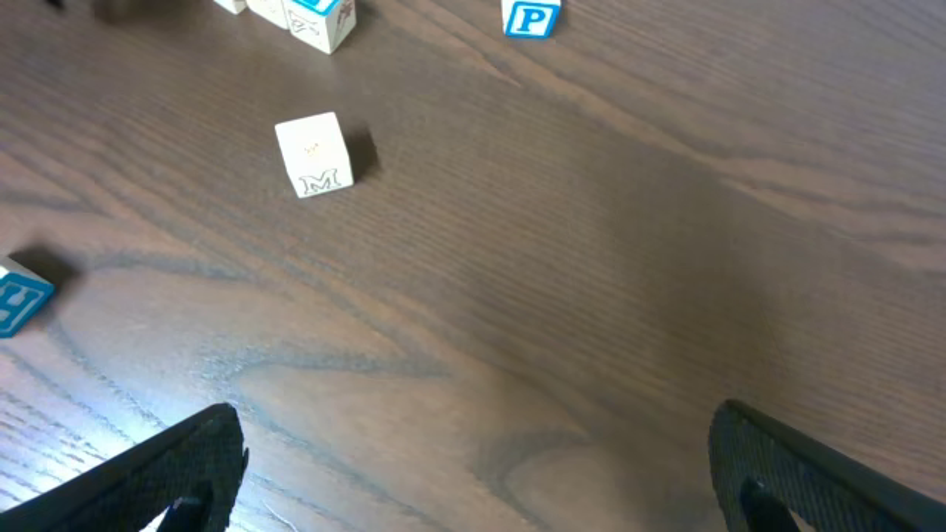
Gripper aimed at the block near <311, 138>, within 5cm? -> no
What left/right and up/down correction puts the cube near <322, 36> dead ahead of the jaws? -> 8.6cm left, 7.7cm up
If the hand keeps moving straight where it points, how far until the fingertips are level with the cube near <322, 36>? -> 23.2cm
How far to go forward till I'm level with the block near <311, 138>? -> 17.1cm
